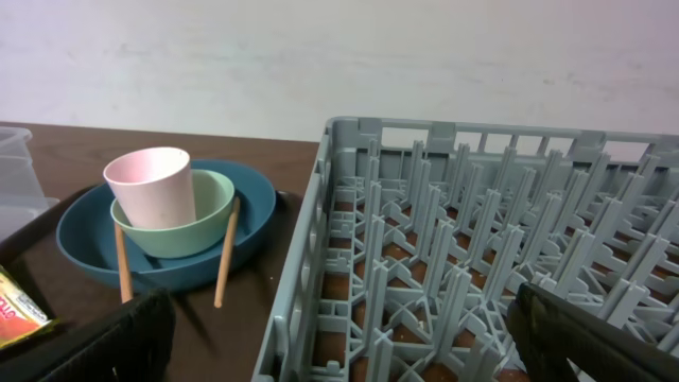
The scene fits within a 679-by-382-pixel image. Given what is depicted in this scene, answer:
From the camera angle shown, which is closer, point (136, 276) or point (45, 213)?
point (136, 276)

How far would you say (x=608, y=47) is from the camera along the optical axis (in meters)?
0.53

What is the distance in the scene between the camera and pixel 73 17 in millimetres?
548

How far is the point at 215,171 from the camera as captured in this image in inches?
16.49

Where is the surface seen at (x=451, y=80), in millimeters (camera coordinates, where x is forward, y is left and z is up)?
(561, -188, 179)

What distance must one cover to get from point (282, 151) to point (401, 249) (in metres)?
0.30

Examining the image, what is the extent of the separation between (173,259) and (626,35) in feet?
2.28

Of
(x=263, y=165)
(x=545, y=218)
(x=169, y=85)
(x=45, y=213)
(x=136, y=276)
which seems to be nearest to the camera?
(x=136, y=276)

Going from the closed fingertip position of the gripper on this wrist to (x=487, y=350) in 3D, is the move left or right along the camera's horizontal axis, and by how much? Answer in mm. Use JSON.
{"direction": "right", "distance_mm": 98}

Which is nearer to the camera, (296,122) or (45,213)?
(45,213)

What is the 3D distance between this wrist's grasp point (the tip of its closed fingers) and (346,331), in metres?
0.20

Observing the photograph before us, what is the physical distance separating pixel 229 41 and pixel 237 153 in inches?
7.02

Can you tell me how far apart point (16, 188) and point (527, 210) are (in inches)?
22.79

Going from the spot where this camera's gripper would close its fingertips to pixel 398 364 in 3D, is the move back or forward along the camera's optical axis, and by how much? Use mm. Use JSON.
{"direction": "forward", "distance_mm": 146}

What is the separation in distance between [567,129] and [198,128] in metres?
0.58

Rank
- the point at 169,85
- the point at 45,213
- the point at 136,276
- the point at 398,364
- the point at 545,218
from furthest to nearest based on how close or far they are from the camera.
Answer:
the point at 169,85
the point at 45,213
the point at 545,218
the point at 136,276
the point at 398,364

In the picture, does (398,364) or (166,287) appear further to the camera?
(166,287)

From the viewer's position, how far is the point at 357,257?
344 mm

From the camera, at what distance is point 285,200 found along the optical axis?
44.9 centimetres

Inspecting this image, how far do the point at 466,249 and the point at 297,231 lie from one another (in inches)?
8.50

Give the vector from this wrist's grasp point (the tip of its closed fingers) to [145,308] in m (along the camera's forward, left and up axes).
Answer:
(-0.012, 0.046, 0.006)

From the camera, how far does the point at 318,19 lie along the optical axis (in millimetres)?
527

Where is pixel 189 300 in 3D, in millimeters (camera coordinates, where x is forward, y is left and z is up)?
(305, 131, -99)

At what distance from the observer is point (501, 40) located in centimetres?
53.0

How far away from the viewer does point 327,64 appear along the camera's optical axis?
0.56m

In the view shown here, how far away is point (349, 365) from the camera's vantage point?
243mm

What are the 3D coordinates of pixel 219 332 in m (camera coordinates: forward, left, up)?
(0.278, 0.095, -0.116)
